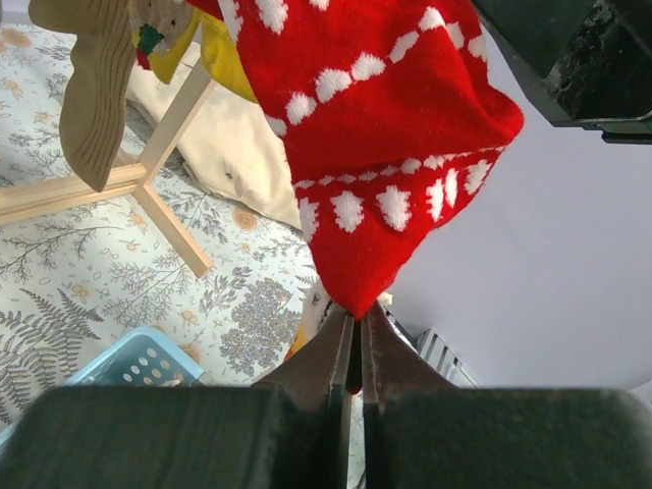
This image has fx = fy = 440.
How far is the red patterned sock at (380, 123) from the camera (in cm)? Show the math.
Physical size ≈ 6.4 cm
Edge pixels: (288, 158), (488, 84)
Apparent size = √((488 − 288)² + (158 − 84)²) = 213 px
Depth = focal length × physical size ÷ apparent size = 440 × 6.4 ÷ 213 = 13.2 cm
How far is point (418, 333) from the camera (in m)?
0.823
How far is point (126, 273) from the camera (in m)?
0.459
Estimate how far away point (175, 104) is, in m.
0.467
